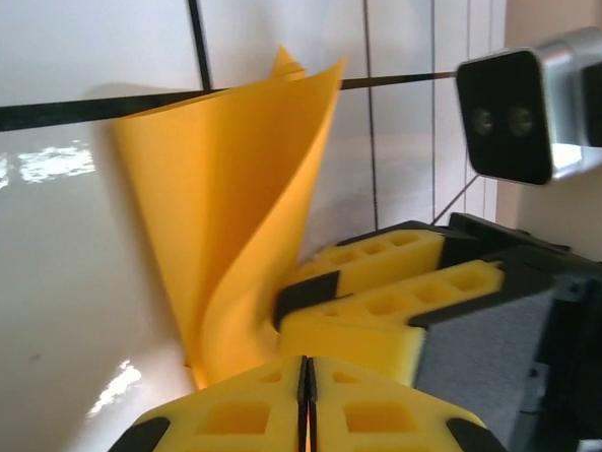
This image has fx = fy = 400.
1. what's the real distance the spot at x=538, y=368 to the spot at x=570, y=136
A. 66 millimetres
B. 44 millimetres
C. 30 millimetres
A. 66 millimetres
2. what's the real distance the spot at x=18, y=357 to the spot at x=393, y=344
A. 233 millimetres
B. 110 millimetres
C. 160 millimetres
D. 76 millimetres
D. 76 millimetres
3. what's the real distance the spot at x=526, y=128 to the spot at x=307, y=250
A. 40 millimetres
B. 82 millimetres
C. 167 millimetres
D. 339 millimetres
B. 82 millimetres
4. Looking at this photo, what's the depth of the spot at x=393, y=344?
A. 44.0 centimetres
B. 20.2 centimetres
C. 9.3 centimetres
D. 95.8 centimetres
C. 9.3 centimetres
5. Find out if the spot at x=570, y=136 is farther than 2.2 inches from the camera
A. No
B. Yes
B. Yes
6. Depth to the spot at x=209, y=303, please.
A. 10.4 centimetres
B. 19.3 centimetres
A. 10.4 centimetres
